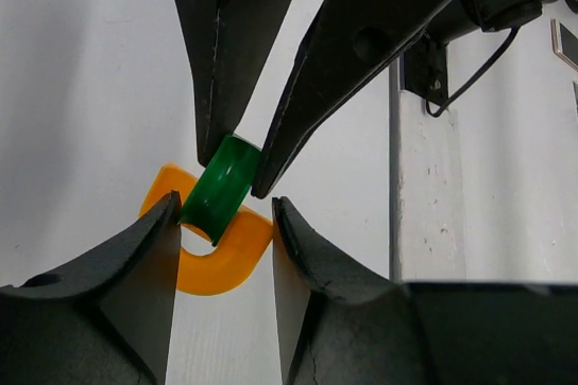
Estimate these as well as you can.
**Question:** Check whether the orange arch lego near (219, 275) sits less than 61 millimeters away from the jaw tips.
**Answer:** yes

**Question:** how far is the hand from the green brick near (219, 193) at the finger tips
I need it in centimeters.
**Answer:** 2.0

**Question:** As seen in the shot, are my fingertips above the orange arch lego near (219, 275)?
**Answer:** yes

